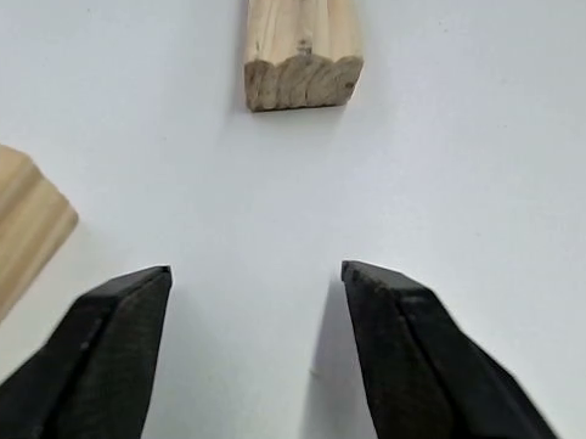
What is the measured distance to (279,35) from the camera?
0.438 feet

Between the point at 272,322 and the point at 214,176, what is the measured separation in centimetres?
5.6

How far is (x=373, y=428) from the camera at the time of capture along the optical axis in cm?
8.6

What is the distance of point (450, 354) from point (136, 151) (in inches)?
4.62

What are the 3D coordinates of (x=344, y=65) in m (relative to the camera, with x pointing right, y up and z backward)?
(0.018, 0.053, -0.132)

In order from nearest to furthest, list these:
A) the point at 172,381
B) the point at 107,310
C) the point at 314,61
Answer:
1. the point at 107,310
2. the point at 172,381
3. the point at 314,61

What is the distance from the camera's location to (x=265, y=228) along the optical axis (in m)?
0.117

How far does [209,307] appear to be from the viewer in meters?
0.101

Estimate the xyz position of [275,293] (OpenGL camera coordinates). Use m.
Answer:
(-0.005, -0.022, -0.105)

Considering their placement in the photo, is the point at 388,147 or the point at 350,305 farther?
the point at 388,147

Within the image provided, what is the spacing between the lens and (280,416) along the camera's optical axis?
8.7 cm

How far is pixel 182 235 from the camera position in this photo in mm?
114

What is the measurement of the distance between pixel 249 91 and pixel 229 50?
0.039m

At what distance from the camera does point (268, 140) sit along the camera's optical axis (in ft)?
0.454

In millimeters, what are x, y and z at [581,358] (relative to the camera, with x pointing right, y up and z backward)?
(77, -37, -102)

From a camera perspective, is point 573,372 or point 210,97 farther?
point 210,97

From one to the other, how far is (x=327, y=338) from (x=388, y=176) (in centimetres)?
6.2

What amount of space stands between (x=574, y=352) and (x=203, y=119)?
13.8cm

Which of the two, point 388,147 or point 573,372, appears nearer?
point 573,372

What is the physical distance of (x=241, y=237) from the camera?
11.5cm

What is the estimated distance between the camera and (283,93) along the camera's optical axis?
0.139 m

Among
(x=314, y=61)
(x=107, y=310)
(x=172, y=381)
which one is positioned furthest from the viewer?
(x=314, y=61)
